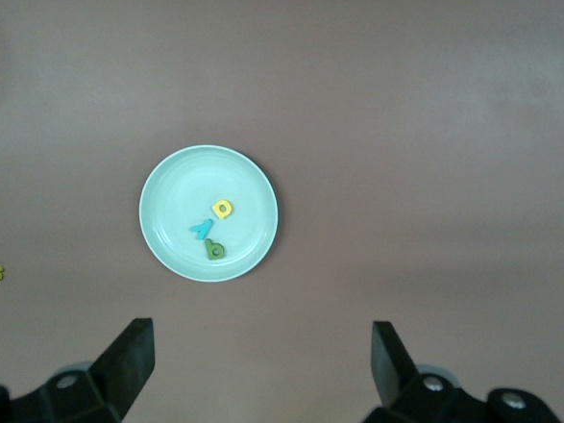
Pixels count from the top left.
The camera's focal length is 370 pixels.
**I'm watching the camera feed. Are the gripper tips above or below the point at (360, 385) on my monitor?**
above

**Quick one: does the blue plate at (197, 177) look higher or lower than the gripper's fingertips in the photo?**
higher

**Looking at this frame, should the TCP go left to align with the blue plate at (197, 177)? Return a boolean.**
true

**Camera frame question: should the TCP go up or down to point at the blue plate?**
up

